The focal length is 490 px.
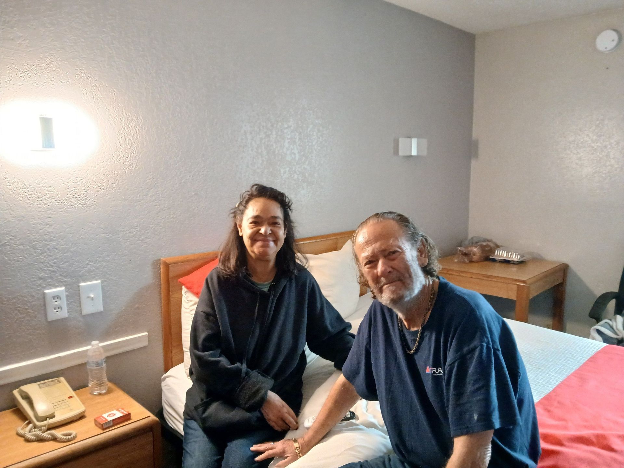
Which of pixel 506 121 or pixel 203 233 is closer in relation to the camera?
pixel 203 233

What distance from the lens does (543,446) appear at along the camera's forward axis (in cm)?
140

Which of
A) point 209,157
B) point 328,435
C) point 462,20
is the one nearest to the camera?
point 328,435

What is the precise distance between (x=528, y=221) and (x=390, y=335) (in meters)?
2.62

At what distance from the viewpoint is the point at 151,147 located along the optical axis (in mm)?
1937

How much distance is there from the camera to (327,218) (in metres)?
2.70

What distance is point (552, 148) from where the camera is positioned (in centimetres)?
334

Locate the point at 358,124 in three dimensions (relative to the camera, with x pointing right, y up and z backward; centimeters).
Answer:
(27, 63, -282)

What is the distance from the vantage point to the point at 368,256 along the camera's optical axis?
1249 millimetres

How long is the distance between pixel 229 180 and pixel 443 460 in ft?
4.87

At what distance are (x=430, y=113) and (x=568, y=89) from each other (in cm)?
91

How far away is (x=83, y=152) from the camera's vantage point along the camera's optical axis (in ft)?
5.74

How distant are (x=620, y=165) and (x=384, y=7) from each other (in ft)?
5.82

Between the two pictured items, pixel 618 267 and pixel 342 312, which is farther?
pixel 618 267

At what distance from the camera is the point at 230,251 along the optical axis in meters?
1.75

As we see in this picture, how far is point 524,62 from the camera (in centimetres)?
340

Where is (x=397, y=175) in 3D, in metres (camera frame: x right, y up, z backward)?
(0.55, 0.38, -3.13)

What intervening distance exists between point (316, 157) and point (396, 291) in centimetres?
151

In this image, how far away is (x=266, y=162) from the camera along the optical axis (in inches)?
93.1

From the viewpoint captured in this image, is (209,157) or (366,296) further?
(366,296)

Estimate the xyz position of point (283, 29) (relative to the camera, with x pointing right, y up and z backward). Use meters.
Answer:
(-0.14, 0.99, -2.35)

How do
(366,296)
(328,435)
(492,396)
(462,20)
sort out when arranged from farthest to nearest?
1. (462,20)
2. (366,296)
3. (328,435)
4. (492,396)

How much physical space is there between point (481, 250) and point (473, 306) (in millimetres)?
2433
